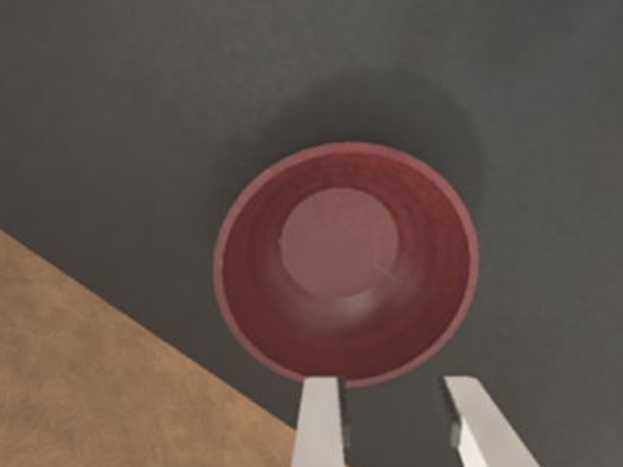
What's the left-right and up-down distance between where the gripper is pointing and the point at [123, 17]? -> left by 8.4 cm, up by 8.3 cm
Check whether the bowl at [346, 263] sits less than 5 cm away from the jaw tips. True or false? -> false
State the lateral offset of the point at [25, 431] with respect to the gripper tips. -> left by 24.2 cm
